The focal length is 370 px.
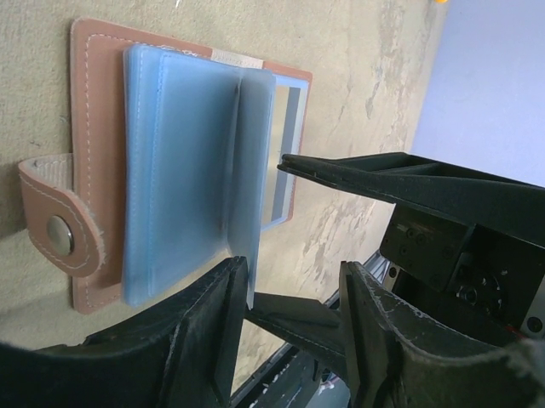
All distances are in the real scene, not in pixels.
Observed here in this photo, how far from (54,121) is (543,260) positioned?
18.7 cm

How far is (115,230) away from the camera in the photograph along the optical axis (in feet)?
0.488

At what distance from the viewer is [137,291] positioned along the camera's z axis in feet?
0.492

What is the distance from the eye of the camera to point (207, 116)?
0.155 metres

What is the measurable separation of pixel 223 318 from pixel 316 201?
0.230 m

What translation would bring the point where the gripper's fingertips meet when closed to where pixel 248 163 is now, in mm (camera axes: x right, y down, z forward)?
(-19, -42, 11)

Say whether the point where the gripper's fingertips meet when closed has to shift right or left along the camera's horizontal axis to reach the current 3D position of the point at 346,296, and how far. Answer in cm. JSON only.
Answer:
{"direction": "right", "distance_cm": 1.8}

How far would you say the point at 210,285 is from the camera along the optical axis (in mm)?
110

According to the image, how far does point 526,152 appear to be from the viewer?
64.6cm

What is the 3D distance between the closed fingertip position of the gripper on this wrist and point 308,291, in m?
0.260

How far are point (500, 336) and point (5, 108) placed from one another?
0.629 ft

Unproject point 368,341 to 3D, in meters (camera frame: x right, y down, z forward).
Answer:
(0.024, 0.034, 0.089)

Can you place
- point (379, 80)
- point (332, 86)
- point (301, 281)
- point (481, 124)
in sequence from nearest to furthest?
1. point (332, 86)
2. point (301, 281)
3. point (379, 80)
4. point (481, 124)

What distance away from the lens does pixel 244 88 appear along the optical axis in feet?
0.517

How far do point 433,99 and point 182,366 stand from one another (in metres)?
0.769

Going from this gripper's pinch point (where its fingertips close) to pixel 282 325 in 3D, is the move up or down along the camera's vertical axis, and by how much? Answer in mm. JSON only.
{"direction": "down", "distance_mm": 30}

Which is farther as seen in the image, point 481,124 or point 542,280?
point 481,124

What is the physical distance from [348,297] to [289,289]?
224 mm

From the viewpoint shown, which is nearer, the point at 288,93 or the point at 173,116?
the point at 173,116

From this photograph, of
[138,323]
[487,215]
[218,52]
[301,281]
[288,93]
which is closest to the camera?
[138,323]

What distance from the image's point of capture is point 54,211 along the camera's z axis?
0.104 meters

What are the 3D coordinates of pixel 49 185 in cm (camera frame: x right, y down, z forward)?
(-5.8, -0.5, 10.2)

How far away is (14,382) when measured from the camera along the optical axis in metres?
0.041

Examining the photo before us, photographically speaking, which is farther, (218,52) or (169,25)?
(218,52)

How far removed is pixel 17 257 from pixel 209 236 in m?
0.077

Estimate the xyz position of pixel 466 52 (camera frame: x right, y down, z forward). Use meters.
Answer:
(0.377, -0.297, 0.677)

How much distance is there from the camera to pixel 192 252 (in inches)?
6.86
